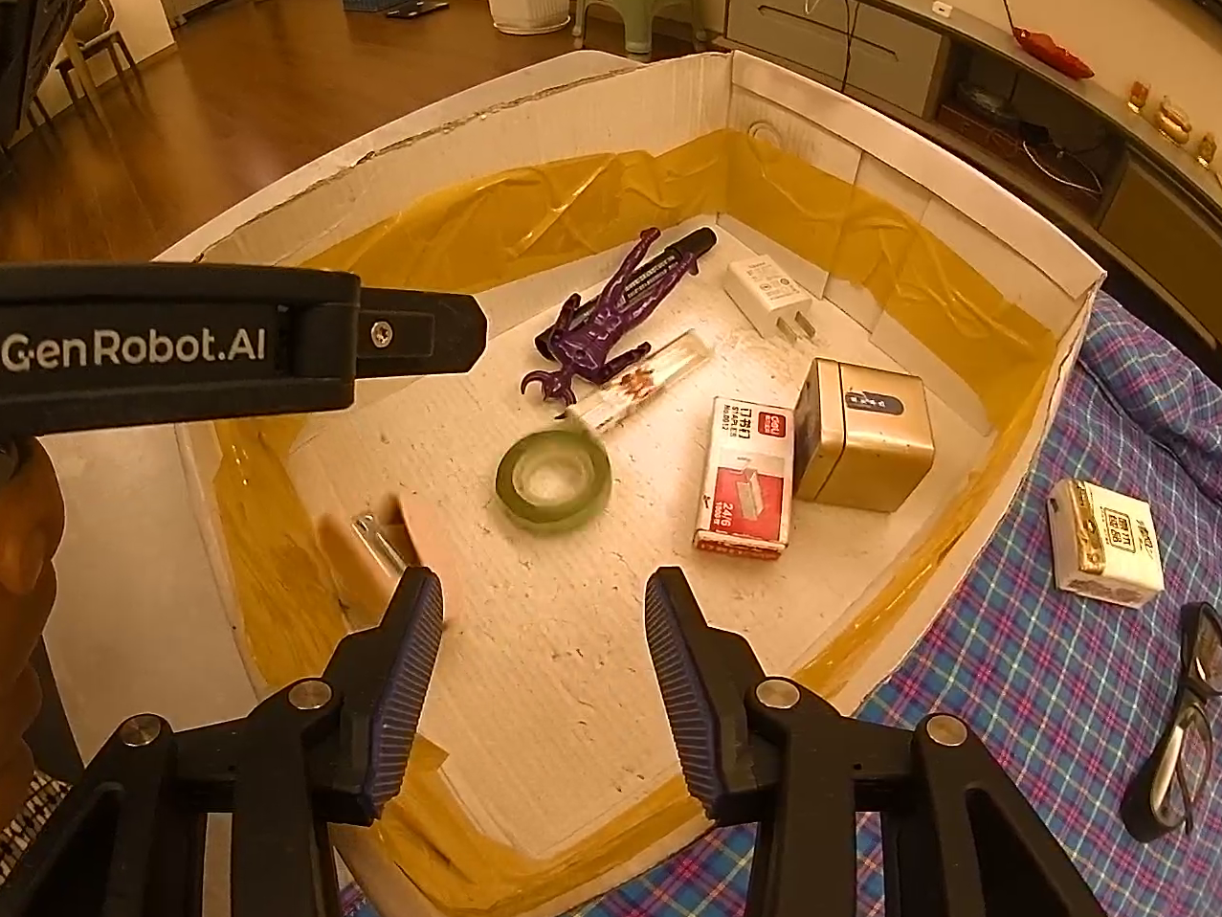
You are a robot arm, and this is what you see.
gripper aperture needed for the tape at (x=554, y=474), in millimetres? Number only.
47
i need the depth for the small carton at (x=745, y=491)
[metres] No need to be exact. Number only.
0.22
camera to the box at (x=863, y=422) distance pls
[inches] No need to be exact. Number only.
8
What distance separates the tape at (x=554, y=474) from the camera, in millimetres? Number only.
246
